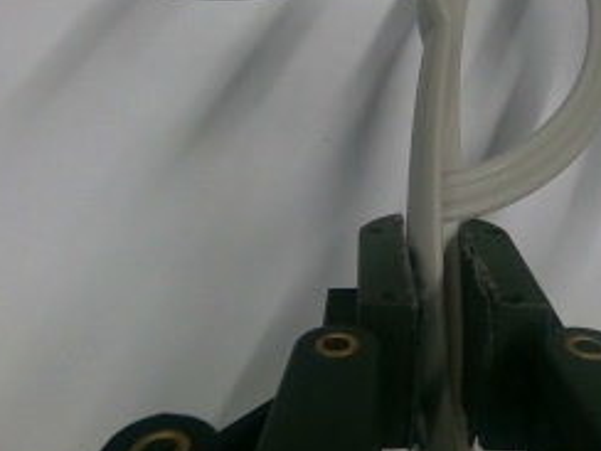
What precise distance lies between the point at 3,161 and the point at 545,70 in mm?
166

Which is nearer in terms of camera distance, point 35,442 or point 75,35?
point 35,442

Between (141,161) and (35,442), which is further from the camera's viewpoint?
(141,161)

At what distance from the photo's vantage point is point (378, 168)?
0.501 ft

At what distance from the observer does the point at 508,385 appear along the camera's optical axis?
0.233 feet

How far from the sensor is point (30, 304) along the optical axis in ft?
0.498

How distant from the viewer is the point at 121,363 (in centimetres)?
14.1

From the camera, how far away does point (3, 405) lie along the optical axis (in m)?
0.142

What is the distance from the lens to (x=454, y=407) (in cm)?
8.0

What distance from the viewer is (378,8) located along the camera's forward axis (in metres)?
0.177

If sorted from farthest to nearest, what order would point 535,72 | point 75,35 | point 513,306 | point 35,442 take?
point 75,35 → point 535,72 → point 35,442 → point 513,306

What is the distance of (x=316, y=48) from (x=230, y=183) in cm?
5.4

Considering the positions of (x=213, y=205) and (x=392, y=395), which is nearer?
(x=392, y=395)

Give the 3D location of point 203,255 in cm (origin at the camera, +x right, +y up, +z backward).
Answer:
(-2.5, -0.8, -15.0)

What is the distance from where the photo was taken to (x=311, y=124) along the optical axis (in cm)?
16.2

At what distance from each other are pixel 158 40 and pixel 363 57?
68 millimetres

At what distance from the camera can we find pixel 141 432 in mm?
61

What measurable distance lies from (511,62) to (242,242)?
0.099 metres

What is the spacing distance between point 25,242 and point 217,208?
5.3 cm

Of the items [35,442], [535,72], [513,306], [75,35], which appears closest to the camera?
[513,306]

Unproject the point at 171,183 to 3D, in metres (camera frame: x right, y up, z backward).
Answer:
(-0.036, 0.012, -0.161)

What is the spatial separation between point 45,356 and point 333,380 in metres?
0.107

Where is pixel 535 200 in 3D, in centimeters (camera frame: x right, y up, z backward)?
(6.5, 0.7, -14.1)
